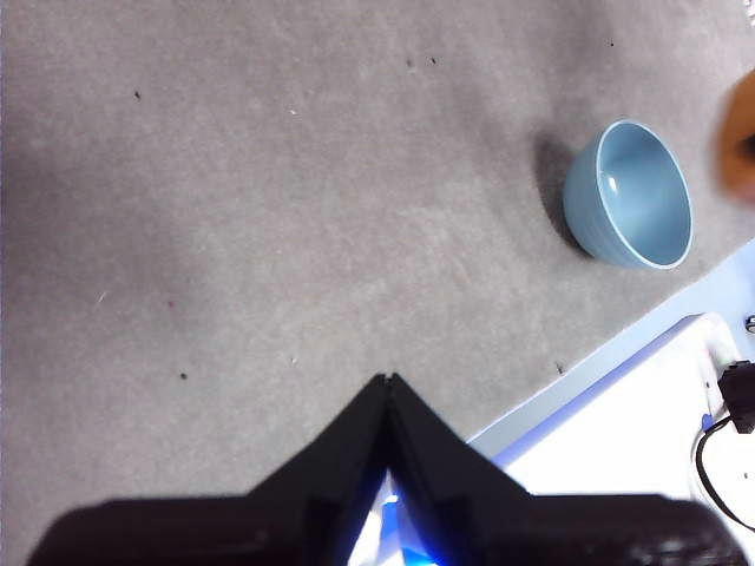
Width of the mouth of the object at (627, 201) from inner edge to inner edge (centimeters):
11.7
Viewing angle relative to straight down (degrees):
33
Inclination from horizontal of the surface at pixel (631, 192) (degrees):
75
